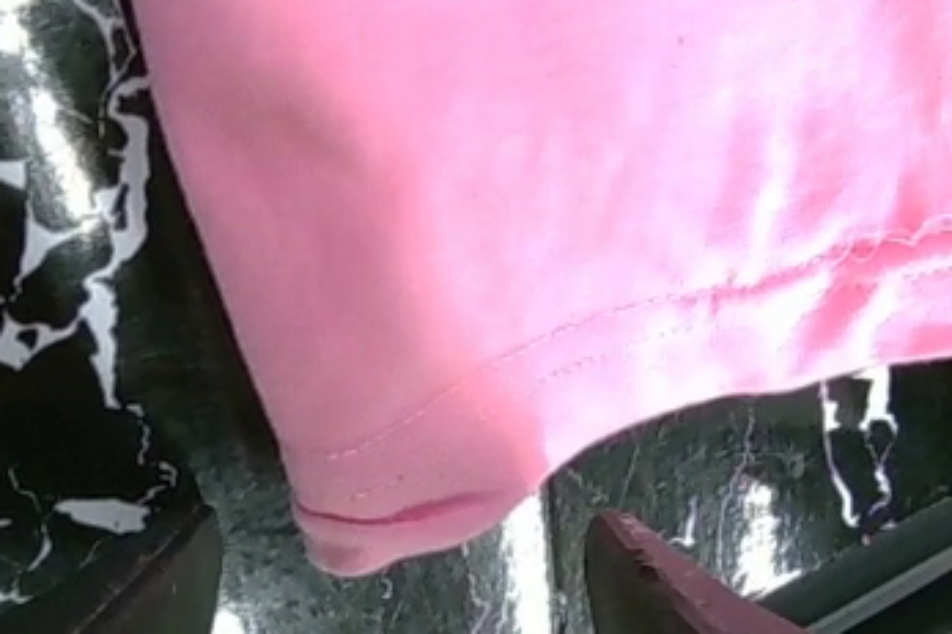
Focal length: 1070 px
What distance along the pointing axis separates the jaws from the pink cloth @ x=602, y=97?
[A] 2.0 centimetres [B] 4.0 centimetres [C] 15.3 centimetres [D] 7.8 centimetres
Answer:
[B]
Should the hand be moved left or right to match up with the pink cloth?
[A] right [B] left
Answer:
[A]
